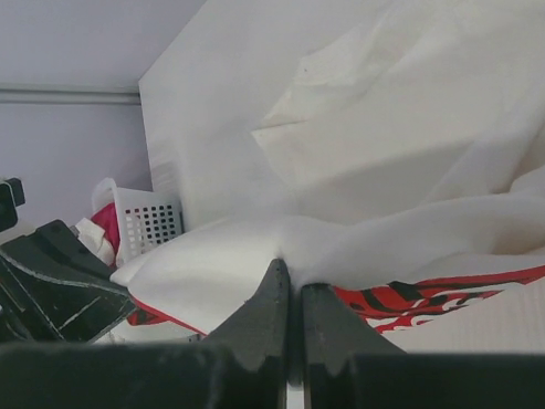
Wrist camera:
For my depth test, please say which of the point at [92, 67] and the point at [316, 79] is the farther object.

point at [92, 67]

For my depth test, please say which of the point at [359, 279] and the point at [166, 308] is the farther object.

point at [166, 308]

For my depth test, please say which of the point at [493, 82] and the point at [346, 185] is the farther object.

point at [346, 185]

What depth does the camera see the point at [433, 128] at (centimeters)? Digits only.

28.5

